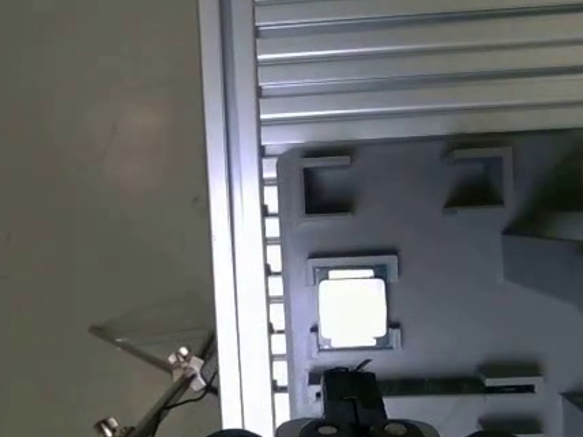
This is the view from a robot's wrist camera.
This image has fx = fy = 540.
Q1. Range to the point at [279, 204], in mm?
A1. 352 mm

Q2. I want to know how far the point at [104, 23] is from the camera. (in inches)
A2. 49.2 in

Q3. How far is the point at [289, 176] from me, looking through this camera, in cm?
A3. 34.5 cm

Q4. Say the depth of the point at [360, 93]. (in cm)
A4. 35.4 cm

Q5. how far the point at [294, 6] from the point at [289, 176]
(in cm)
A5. 11.4 cm

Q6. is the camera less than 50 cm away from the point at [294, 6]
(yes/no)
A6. Yes

